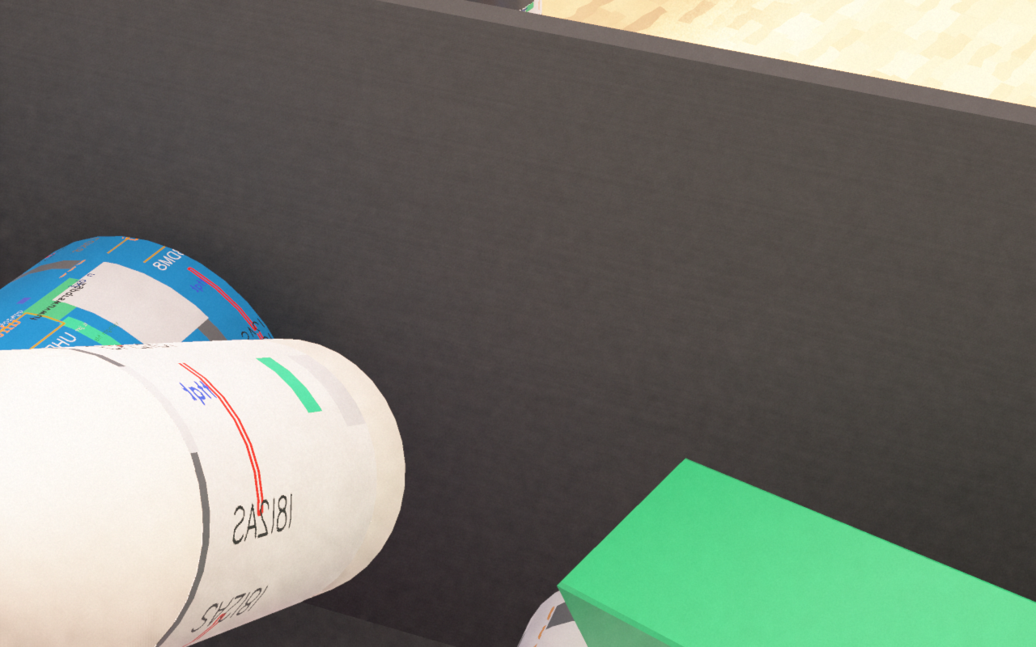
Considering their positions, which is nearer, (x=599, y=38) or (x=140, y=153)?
(x=599, y=38)

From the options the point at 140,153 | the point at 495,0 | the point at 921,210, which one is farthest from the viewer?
the point at 495,0

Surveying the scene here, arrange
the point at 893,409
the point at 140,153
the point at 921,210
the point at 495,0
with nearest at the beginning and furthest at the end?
the point at 921,210, the point at 893,409, the point at 140,153, the point at 495,0

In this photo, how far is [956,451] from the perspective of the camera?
0.380 meters

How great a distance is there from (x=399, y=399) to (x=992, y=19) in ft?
5.401

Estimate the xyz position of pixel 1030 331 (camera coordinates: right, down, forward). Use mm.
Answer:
(109, 2, 352)

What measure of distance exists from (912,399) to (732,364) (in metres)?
0.041

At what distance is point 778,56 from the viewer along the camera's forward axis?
186.6cm

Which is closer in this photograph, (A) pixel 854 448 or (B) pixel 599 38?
(B) pixel 599 38

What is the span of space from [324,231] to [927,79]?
1533mm

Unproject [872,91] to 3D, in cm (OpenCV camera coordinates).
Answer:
(7.0, -4.6, 32.9)

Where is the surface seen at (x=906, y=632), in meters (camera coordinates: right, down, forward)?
(0.066, 0.052, 0.281)

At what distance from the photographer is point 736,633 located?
0.295 metres

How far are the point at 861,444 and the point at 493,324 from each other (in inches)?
3.62

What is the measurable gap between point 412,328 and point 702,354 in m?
0.075

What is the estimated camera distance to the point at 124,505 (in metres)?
0.243

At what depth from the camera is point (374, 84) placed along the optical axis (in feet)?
1.211

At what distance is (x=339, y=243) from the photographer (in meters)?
0.404

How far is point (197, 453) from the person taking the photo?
0.859 feet

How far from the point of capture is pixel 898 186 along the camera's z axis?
34.0cm

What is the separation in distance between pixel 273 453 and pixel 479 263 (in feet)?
0.387

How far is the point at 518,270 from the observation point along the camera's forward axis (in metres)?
0.390
